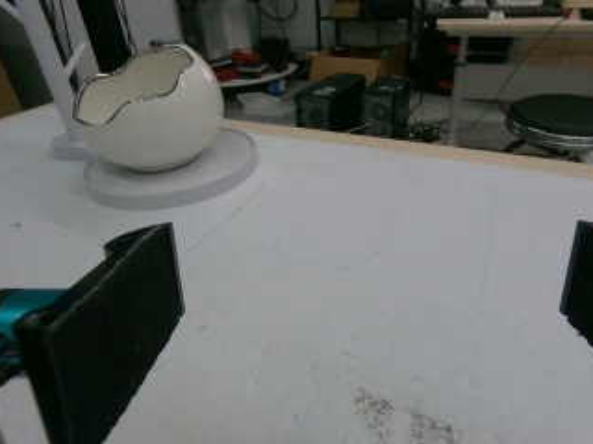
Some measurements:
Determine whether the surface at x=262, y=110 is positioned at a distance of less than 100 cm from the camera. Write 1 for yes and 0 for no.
0
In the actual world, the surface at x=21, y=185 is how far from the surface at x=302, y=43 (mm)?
3221
